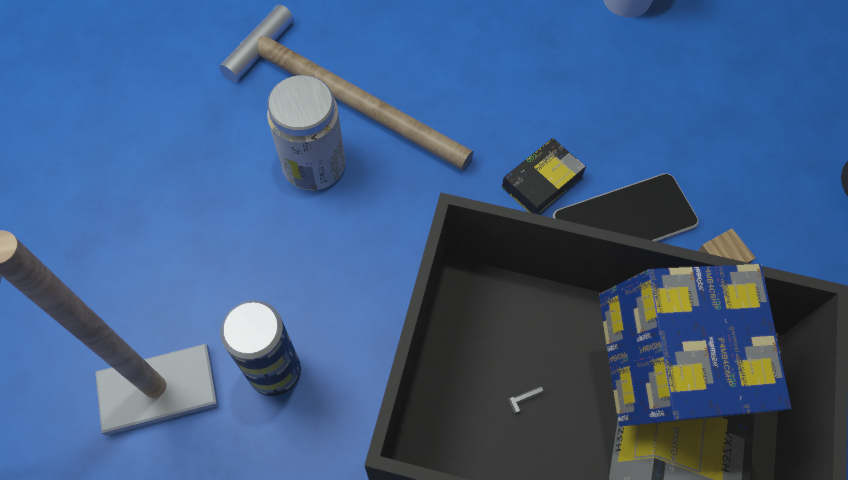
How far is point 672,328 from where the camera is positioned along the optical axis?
0.608 metres

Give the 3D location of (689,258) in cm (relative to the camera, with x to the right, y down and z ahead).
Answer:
(24.2, 1.7, 71.8)

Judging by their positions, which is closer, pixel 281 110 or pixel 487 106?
pixel 281 110

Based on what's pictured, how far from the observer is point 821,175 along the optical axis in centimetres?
89.7

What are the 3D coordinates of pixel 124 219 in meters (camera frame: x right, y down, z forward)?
(-0.328, -0.022, 0.860)

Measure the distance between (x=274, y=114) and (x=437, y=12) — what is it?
31.8cm

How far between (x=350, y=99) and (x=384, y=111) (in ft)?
0.145

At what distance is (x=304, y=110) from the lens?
77.6cm

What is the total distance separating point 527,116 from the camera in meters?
0.926

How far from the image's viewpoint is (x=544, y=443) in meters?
0.760

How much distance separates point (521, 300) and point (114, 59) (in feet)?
1.866

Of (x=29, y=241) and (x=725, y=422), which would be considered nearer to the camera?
(x=725, y=422)

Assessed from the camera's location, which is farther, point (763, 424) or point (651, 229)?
point (651, 229)

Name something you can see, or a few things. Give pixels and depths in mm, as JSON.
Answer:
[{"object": "phone", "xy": [637, 210], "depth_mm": 865}, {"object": "hex key", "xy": [524, 397], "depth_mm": 772}]

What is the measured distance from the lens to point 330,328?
0.810m

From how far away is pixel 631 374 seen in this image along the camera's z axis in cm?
65.2

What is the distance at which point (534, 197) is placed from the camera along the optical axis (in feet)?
2.794

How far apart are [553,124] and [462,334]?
28.3 cm
